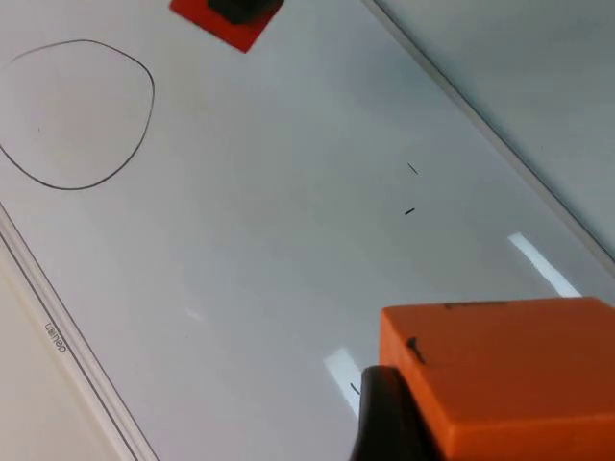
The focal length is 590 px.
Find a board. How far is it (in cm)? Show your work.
Position in the image: (306, 189)
Edge pixels: (13, 230), (572, 230)
Span in the image = 572 - 13 = 559 px
True span ≈ 42.8 cm
Depth = focal length · true span / span in the image = 590 · 42.8 / 559 = 45.2 cm
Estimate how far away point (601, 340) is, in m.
0.110
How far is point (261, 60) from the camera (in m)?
0.513
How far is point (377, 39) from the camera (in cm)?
55.1
